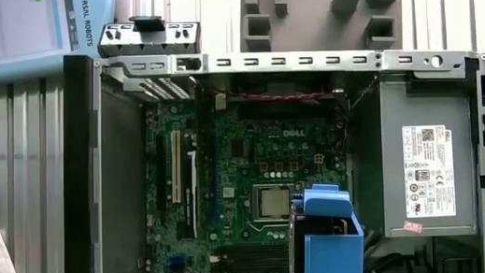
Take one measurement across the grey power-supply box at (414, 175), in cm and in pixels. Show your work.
Actual span ≈ 12.6 cm
Opposite edges: (412, 83), (416, 233)
Span in pixels = √((416 - 412)² + (233 - 83)²) = 150 px
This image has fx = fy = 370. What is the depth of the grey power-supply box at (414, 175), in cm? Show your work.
Depth = focal length · actual span / span in pixels = 370 · 12.6 / 150 = 31.1 cm
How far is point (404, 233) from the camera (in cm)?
31.0
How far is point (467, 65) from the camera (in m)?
0.305
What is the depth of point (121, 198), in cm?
37.8
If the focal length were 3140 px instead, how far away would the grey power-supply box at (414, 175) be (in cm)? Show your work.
Depth = focal length · actual span / span in pixels = 3140 · 12.6 / 150 = 263.8 cm
